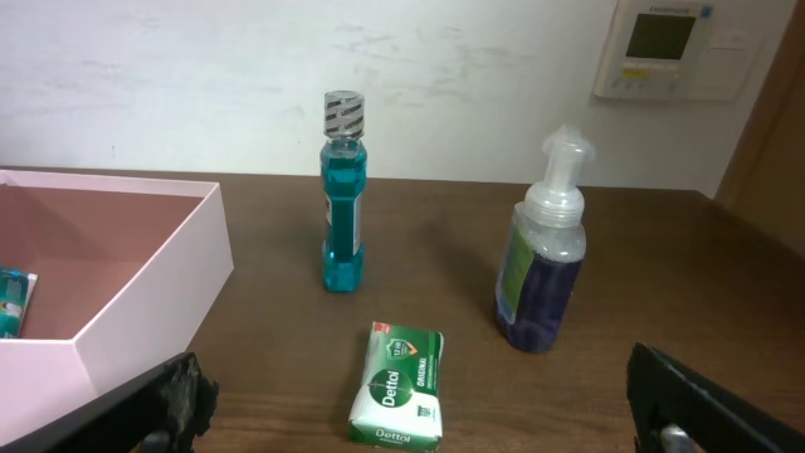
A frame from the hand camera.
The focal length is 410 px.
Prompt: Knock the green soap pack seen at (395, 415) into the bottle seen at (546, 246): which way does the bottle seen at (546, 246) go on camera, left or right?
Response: Right

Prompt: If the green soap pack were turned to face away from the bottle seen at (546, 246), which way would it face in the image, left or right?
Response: Left

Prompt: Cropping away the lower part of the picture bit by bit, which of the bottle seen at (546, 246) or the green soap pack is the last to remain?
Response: The bottle

